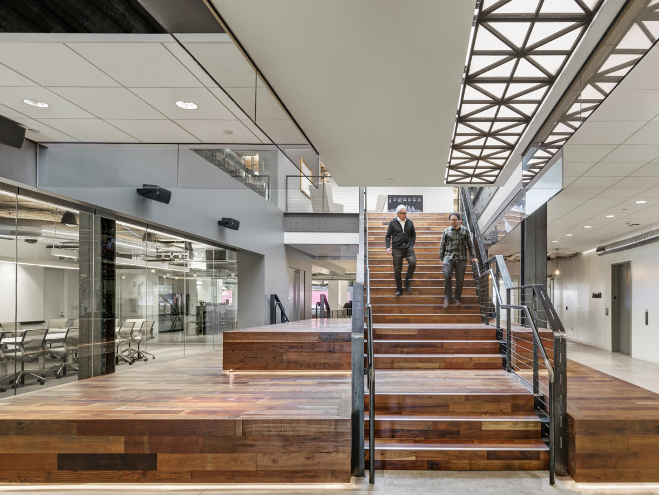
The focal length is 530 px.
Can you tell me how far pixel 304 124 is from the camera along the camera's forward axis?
15.3ft

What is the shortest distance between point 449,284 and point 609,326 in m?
9.12

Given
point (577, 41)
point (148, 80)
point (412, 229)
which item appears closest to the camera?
point (577, 41)

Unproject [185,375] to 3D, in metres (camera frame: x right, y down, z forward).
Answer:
(-1.80, 1.60, 6.65)

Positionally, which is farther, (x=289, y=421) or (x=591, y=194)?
(x=591, y=194)

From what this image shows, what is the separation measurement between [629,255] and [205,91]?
40.5ft

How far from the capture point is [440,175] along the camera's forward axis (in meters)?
6.52

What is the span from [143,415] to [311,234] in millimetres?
9397

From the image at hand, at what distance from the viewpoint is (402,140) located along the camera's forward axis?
508cm

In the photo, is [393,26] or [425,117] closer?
[393,26]

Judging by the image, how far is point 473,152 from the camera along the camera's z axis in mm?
6020

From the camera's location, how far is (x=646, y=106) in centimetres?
453

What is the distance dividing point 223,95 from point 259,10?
6.01ft

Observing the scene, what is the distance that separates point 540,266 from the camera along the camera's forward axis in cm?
862

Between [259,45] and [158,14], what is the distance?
0.65 m

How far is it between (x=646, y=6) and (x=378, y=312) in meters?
5.38

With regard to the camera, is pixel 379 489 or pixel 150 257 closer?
pixel 379 489

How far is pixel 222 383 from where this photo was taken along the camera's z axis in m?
5.85

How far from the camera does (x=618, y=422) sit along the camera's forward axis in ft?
13.2

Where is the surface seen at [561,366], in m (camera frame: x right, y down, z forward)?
(1.87, 0.95, 4.27)

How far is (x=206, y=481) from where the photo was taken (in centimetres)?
401

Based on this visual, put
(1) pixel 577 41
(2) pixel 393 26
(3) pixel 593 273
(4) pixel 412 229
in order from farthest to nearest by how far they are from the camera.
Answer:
(3) pixel 593 273, (4) pixel 412 229, (1) pixel 577 41, (2) pixel 393 26

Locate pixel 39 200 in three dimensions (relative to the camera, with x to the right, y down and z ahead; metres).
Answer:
(-3.56, -0.58, 6.50)
